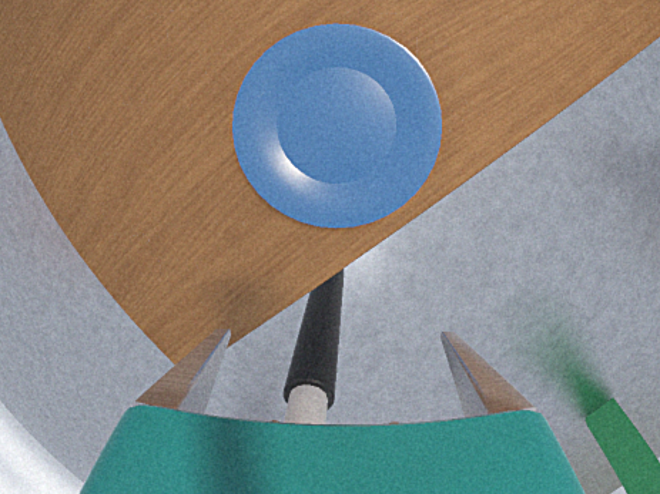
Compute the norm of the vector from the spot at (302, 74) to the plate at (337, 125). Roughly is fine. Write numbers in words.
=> eighty millimetres
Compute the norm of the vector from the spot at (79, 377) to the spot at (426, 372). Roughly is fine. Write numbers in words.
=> two thousand one hundred thirty-four millimetres
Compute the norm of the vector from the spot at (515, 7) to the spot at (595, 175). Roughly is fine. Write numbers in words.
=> one thousand sixty millimetres
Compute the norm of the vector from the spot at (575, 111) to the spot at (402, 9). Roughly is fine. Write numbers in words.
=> one thousand forty-six millimetres
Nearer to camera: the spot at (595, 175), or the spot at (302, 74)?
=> the spot at (302, 74)
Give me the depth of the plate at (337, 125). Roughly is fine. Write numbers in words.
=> three hundred eighty-seven millimetres
